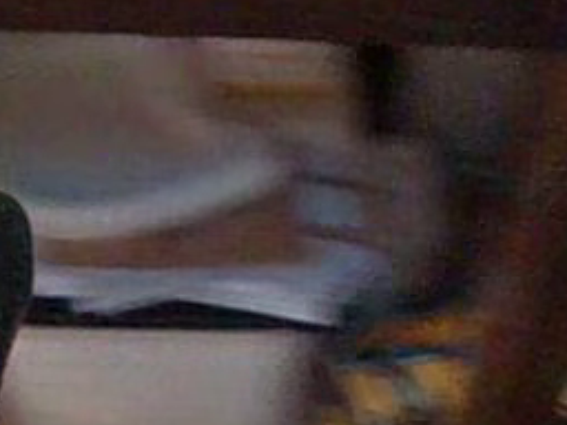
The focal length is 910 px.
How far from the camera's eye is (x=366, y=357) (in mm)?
893

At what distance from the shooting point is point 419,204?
2.831 feet

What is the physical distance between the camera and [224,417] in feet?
2.844

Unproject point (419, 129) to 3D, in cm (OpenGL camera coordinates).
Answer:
(14.1, 8.5, -92.4)

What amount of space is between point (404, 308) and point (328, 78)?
0.779ft

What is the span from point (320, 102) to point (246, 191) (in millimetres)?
136

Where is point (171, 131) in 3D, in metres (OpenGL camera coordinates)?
(-0.101, 0.072, -0.806)

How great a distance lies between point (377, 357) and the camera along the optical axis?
0.887 m

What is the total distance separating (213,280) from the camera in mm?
734

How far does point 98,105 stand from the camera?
82.2cm

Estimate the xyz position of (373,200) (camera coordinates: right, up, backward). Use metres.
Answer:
(0.084, 0.011, -0.831)

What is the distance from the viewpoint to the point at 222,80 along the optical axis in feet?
2.838

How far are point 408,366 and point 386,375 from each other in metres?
0.024

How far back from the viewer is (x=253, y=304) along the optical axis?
755 mm

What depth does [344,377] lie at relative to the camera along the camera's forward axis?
2.970 ft
